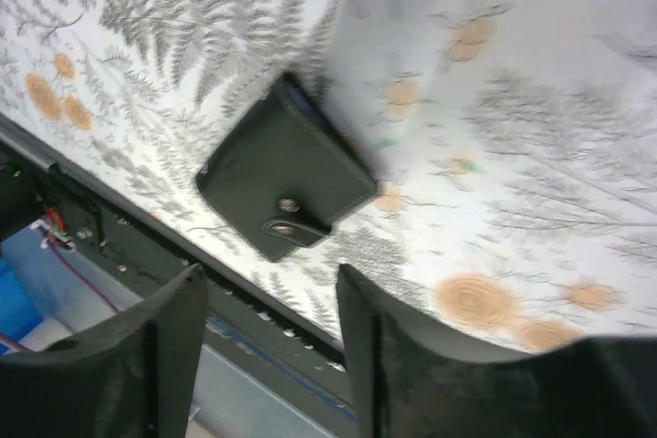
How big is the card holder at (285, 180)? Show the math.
Actual span ≈ 8.2 cm
Edges: (238, 124), (329, 234)
Span in the image = sqrt((329 - 238)^2 + (234 - 124)^2) = 143 px
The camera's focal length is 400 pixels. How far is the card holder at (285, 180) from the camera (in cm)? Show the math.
Distance = focal length * actual span / span in the image = 400 * 8.2 / 143 = 22.9 cm
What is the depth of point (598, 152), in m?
0.152
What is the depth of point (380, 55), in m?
0.173
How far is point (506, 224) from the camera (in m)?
0.187
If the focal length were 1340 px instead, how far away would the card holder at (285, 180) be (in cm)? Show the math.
Distance = focal length * actual span / span in the image = 1340 * 8.2 / 143 = 76.8 cm
